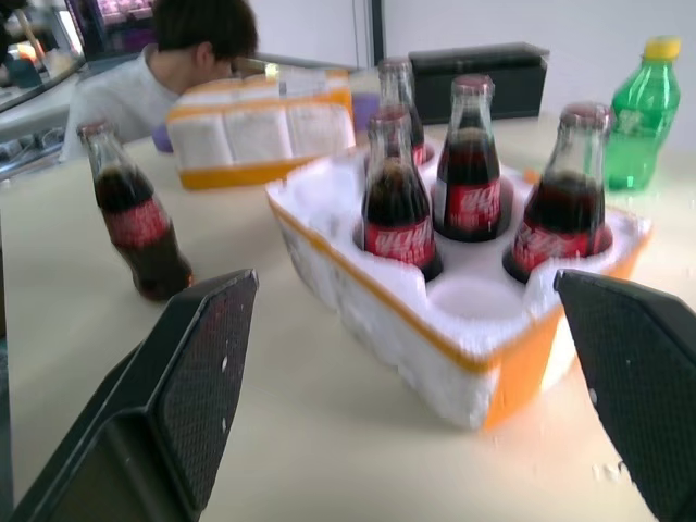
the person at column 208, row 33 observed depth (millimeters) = 869
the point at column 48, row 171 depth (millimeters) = 723
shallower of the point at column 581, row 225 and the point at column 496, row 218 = point at column 581, row 225
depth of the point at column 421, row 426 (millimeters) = 278
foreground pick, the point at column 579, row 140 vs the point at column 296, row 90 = point at column 579, row 140
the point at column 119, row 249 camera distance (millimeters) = 366
